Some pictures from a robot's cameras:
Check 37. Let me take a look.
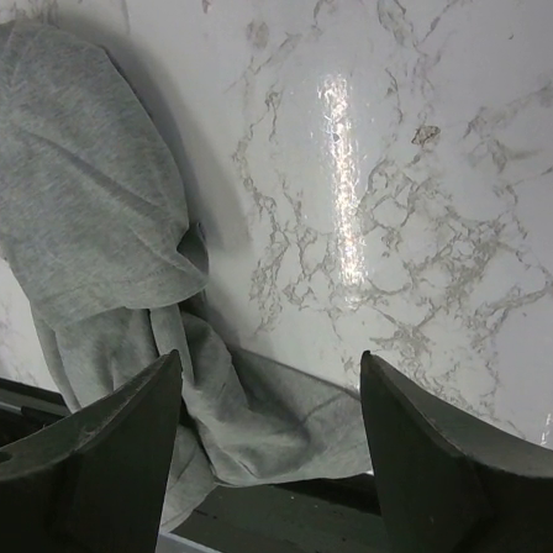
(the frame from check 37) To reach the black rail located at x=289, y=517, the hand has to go right.
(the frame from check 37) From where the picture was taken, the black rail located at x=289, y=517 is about four hundred millimetres away.
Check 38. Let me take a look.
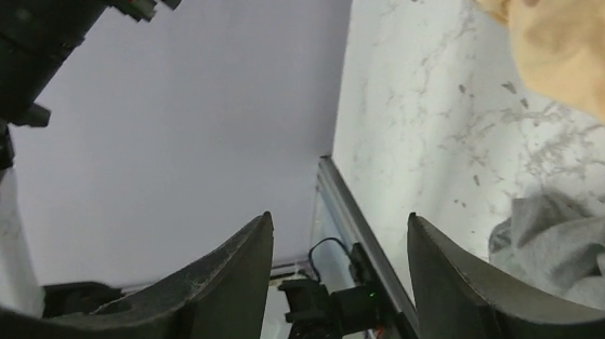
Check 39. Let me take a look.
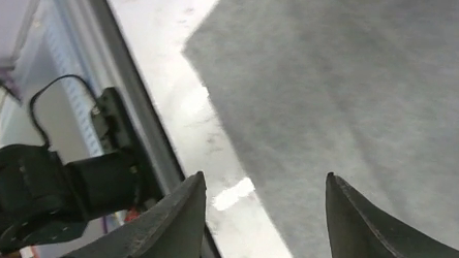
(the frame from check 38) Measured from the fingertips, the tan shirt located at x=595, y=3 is one hundred eighty-one millimetres away.
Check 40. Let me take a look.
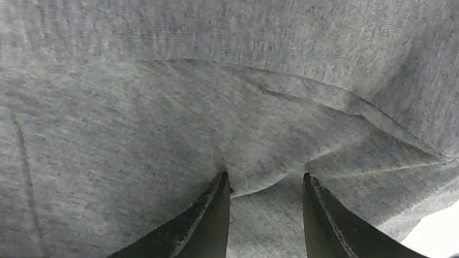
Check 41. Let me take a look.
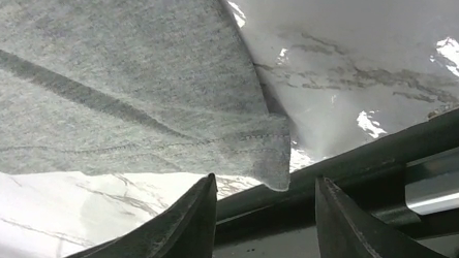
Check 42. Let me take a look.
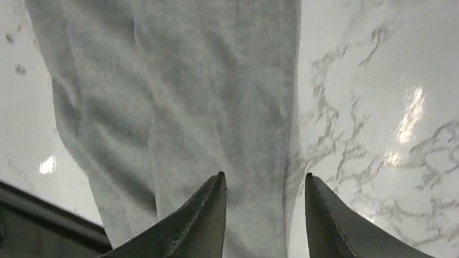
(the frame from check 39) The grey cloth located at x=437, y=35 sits one hundred thirty-one millimetres from the gripper's fingertips.
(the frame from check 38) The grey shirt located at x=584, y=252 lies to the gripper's right.
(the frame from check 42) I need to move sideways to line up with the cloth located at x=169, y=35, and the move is sixty-one millimetres left.
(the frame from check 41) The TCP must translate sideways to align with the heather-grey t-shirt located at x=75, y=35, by fifty-six millimetres left.
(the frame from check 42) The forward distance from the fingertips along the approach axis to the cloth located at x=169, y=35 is one hundred twenty-nine millimetres.
